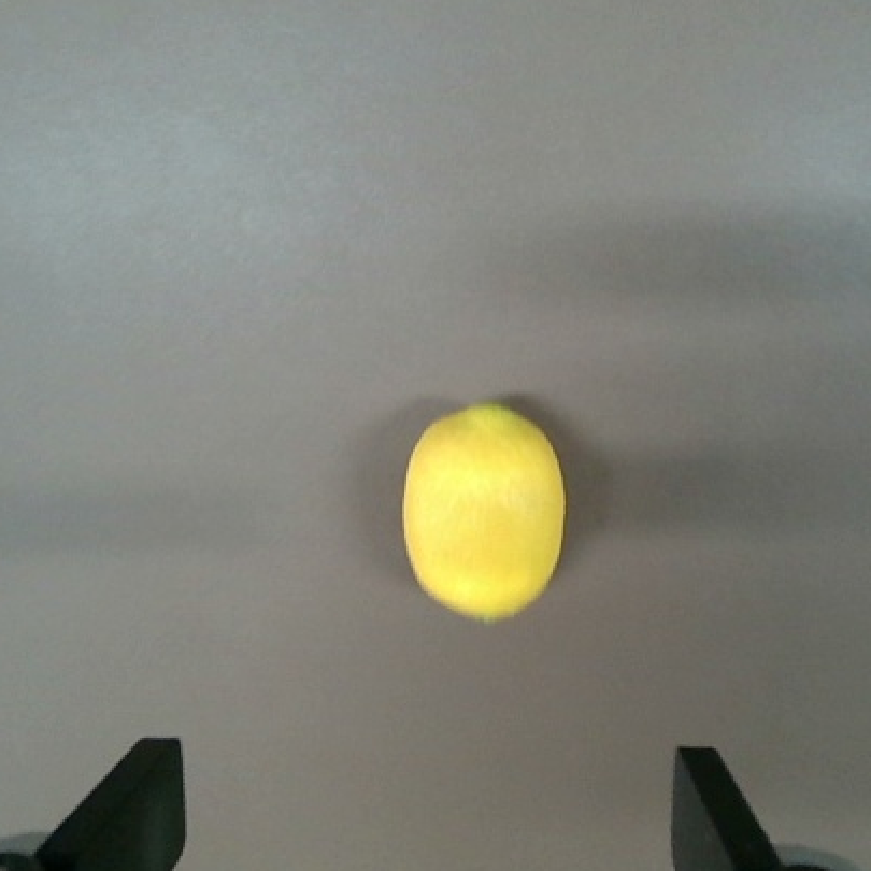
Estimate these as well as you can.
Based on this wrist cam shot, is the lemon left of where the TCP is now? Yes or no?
no

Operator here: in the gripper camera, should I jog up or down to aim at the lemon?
up

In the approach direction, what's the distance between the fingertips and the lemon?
13.4 cm

